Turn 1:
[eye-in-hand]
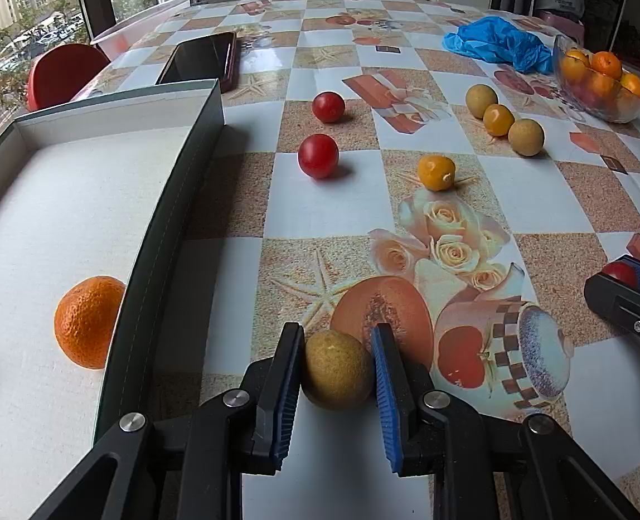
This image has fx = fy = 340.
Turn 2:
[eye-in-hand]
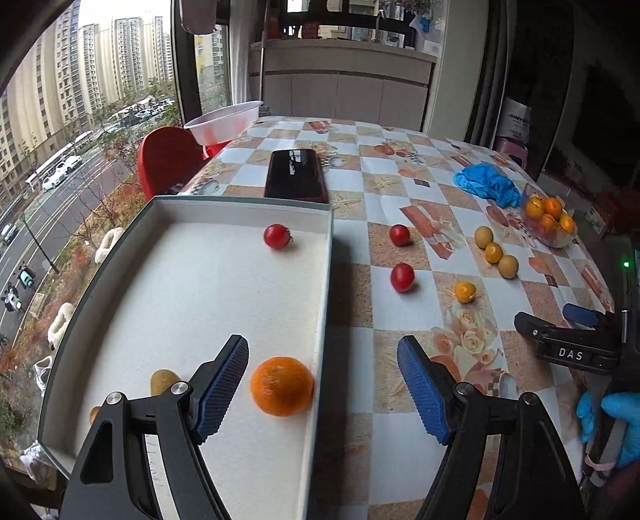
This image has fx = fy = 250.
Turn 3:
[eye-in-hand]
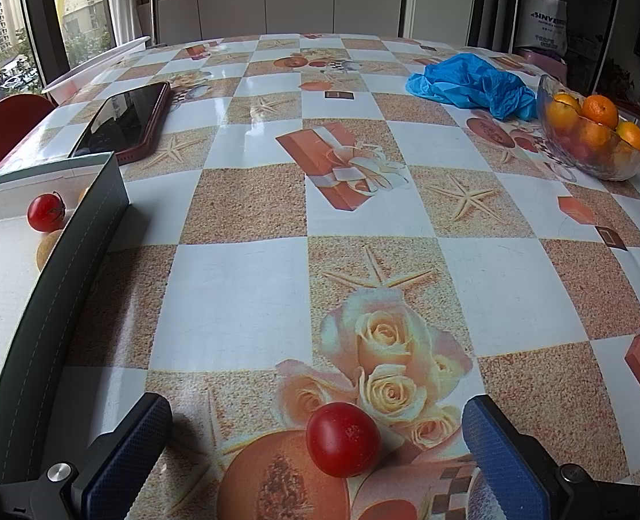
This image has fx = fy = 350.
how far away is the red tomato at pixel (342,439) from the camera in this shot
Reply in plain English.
About 3.5 inches from the camera.
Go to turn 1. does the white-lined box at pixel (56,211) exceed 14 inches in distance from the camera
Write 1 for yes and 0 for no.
0
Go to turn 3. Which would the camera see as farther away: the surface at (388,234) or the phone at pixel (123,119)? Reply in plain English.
Farther: the phone at pixel (123,119)
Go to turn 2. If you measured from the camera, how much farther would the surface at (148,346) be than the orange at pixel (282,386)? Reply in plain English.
That's about 1.3 inches.
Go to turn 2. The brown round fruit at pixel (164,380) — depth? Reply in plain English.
Somewhere near 4.7 inches.
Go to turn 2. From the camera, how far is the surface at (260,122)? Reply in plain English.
20.4 inches or so.
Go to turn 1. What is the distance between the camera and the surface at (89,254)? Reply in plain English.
Depth: 6.1 inches.
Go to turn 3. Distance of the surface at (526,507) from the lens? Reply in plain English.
The surface at (526,507) sits about 2.2 inches away.
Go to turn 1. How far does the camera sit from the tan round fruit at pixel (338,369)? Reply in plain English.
4.0 inches.
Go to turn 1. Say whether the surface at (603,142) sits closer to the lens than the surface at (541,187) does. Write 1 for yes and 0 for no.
0
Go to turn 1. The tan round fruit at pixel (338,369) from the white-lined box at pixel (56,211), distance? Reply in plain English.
Best guess: 7.9 inches.
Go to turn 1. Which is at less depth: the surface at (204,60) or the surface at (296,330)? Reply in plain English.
The surface at (296,330) is closest.
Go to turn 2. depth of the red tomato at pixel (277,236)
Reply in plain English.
Looks like 8.8 inches.
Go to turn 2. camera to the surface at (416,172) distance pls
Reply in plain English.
The depth is 14.7 inches.
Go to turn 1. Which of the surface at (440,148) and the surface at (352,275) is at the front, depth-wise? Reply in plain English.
The surface at (352,275) is nearer the lens.
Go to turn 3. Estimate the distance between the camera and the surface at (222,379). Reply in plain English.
Around 4.6 inches.
